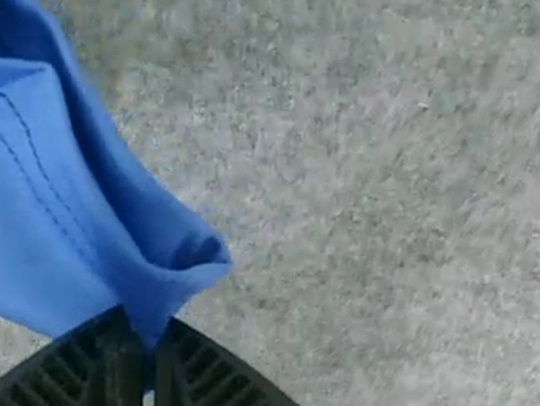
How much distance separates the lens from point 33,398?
10.2cm

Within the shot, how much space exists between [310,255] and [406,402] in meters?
0.067

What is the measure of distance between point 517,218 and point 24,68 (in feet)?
0.566

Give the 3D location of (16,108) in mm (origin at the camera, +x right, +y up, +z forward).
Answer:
(-49, 18, 133)

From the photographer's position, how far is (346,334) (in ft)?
0.808

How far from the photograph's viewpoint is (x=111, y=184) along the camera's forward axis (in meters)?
0.142

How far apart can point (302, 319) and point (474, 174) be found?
73 mm

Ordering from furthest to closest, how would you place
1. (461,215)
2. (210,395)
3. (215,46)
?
1. (461,215)
2. (215,46)
3. (210,395)

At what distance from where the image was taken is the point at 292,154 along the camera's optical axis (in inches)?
8.88

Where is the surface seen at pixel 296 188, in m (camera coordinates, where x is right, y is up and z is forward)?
(0.008, 0.005, 0.229)

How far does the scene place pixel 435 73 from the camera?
0.225m

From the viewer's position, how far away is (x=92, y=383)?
0.112 m

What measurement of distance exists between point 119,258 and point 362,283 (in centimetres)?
12.3

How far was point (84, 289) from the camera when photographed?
0.464 feet

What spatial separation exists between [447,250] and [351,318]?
3.9 cm

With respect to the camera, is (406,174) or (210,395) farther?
(406,174)

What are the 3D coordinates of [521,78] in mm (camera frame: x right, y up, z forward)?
(77, 38, 230)

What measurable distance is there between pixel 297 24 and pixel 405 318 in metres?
0.105

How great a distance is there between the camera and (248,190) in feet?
0.744

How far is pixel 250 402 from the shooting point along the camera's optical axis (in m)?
0.106

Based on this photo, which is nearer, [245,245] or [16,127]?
[16,127]

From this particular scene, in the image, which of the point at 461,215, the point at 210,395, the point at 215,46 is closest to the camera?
the point at 210,395

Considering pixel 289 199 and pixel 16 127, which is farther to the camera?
pixel 289 199
